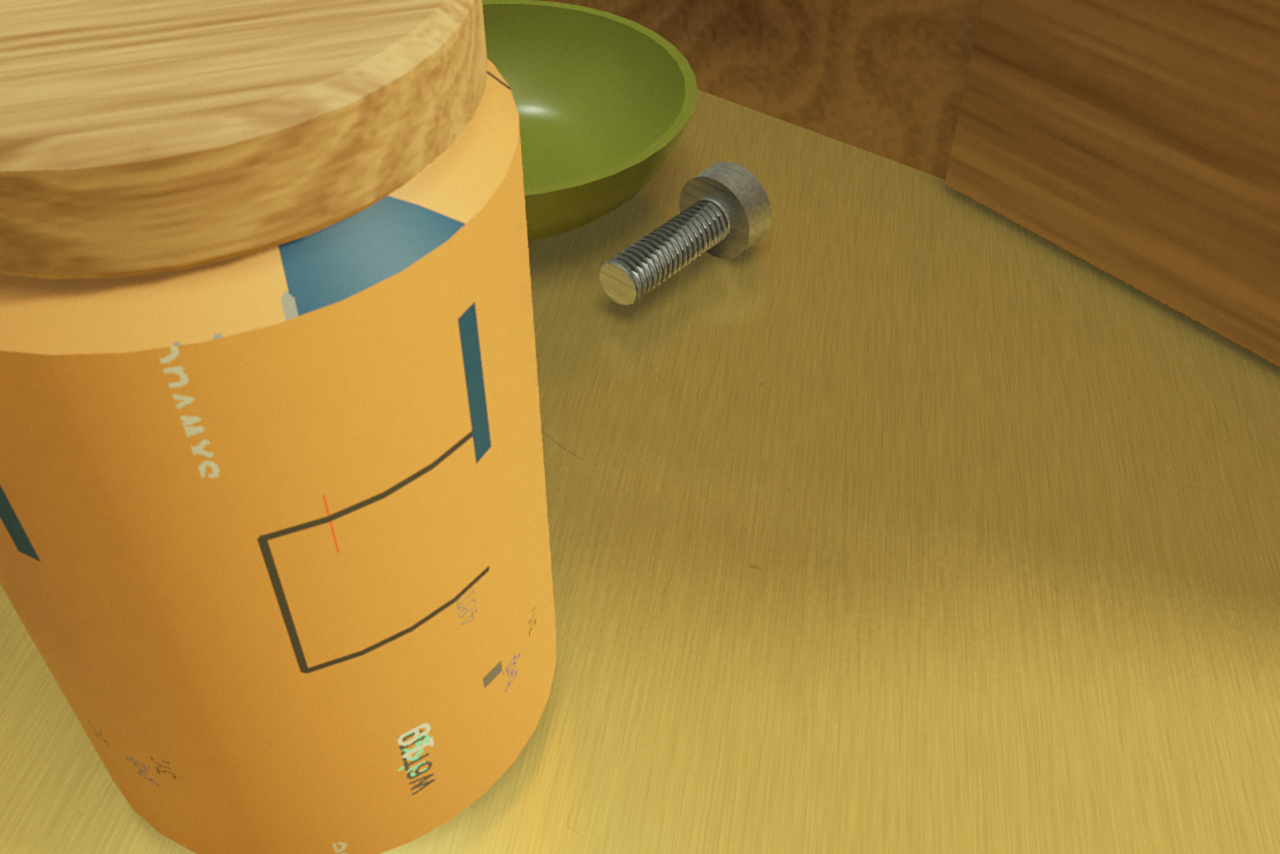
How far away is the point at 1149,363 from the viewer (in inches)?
11.14

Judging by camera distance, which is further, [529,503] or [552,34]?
[552,34]

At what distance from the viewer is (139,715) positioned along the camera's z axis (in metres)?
0.159

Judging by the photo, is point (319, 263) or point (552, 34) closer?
point (319, 263)

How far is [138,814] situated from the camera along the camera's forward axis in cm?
19.9

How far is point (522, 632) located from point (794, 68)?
0.736 feet

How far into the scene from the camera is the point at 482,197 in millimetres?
133

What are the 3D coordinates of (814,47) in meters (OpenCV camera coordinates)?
(0.050, -0.108, 0.343)

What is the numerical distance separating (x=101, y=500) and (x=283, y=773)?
0.185ft

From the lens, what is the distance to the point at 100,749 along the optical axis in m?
0.180

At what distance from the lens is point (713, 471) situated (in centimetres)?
25.7

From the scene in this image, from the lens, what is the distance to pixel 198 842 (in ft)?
0.604

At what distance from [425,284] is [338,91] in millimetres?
23

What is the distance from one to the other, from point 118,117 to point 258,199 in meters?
0.014

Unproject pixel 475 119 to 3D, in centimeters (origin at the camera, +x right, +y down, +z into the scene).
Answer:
(-1.9, -3.5, 13.8)

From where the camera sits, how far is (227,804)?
173 millimetres
